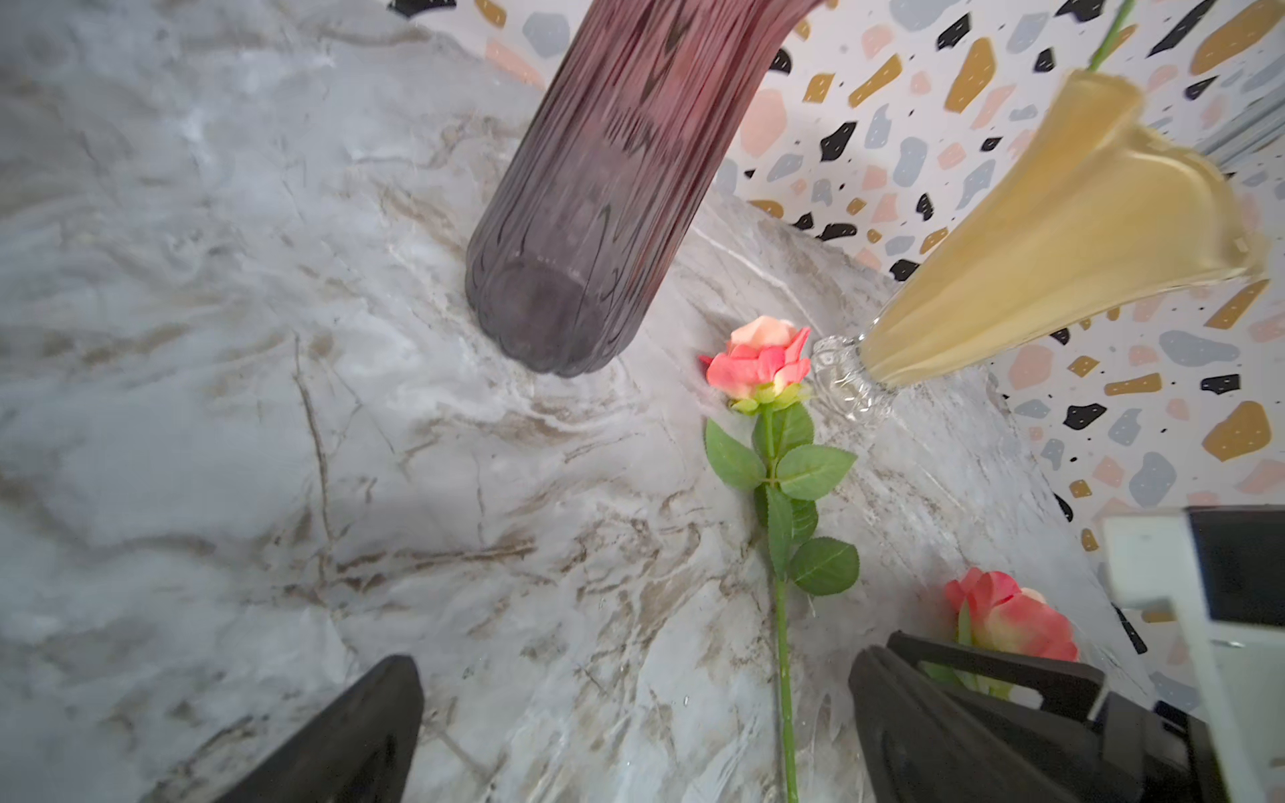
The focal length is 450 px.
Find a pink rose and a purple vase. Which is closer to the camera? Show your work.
Pink rose: at (765, 363), depth ≈ 30.5 cm
Purple vase: at (609, 176), depth ≈ 18.1 cm
Comparison: 18.1 < 30.5
Closer: purple vase
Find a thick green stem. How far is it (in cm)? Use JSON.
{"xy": [783, 634], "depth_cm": 25.1}
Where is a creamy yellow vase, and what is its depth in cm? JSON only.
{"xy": [1108, 221], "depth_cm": 24.6}
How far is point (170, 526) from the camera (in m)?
0.155
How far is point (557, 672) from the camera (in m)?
0.194
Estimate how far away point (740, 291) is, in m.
0.410
